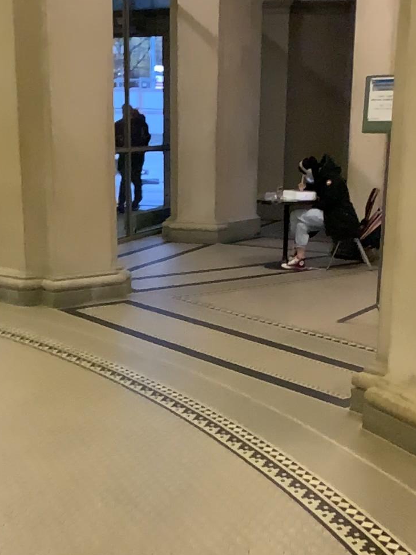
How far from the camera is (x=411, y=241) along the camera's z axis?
438cm

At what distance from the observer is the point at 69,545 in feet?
10.6

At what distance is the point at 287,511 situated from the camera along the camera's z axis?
3.56m

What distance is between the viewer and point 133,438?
14.2 feet

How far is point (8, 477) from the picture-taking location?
384cm

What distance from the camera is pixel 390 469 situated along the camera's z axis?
4.00 metres

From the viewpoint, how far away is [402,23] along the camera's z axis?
4.46 metres
